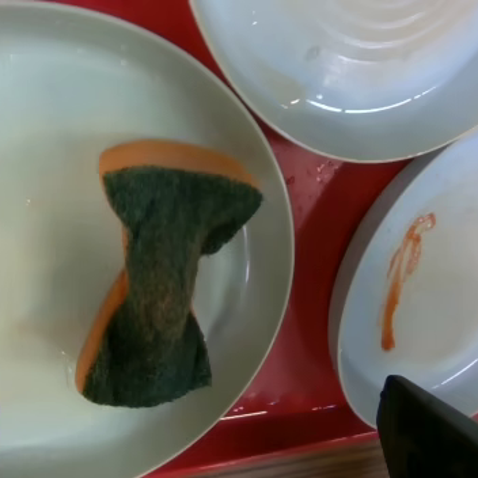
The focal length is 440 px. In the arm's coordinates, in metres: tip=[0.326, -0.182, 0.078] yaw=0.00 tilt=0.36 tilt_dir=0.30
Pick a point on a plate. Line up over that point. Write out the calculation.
Plate: at (474, 253)
Where the gripper would land: (125, 291)
Error right in the image ≈ 0.200 m
Error up in the image ≈ -0.021 m (measured parallel to the ground, though from here the point appears above the landing spot)
Image right, in the arm's axes = (cos(yaw), sin(yaw)) = (cos(0.00), sin(0.00)) = (1.000, 0.000)
Image up, in the arm's axes = (-sin(yaw), cos(yaw)) = (0.000, 1.000)
Move = error right × image right + error up × image up = 0.200 × (1.000, 0.000) + (-0.021) × (0.000, 1.000) = (0.200, -0.021) m
New position = tip + move = (0.326, -0.182) + (0.200, -0.021) = (0.526, -0.203) m
Distance to move = √(0.200² + (-0.021)²) = 0.201 m
Lined up before moving (within 0.02 m)? 0.201 ≥ 0.02, so no
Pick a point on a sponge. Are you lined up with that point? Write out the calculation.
Sponge: at (181, 190)
Where the gripper would land: (125, 291)
Error right in the image ≈ 0.017 m
Error up in the image ≈ 0.034 m
Image right, in the arm's axes = (cos(yaw), sin(yaw)) = (cos(0.00), sin(0.00)) = (1.000, 0.000)
Image up, in the arm's axes = (-sin(yaw), cos(yaw)) = (0.000, 1.000)
Move = error right × image right + error up × image up = 0.017 × (1.000, 0.000) + 0.034 × (0.000, 1.000) = (0.017, 0.034) m
New position = tip + move = (0.326, -0.182) + (0.017, 0.034) = (0.343, -0.148) m
Distance to move = √(0.017² + 0.034²) = 0.038 m
Lined up (within 0.02 m)? 0.038 ≥ 0.02, so no
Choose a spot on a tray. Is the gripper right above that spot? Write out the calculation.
Tray: at (289, 418)
Where the gripper would land: (125, 291)
Error right in the image ≈ 0.093 m
Error up in the image ≈ -0.106 m
Image right, in the arm's axes = (cos(yaw), sin(yaw)) = (cos(0.00), sin(0.00)) = (1.000, 0.000)
Image up, in the arm's axes = (-sin(yaw), cos(yaw)) = (0.000, 1.000)
Move = error right × image right + error up × image up = 0.093 × (1.000, 0.000) + (-0.106) × (0.000, 1.000) = (0.093, -0.106) m
New position = tip + move = (0.326, -0.182) + (0.093, -0.106) = (0.419, -0.288) m
Distance to move = √(0.093² + (-0.106)²) = 0.141 m
Lined up (within 0.02 m)? 0.141 ≥ 0.02, so no
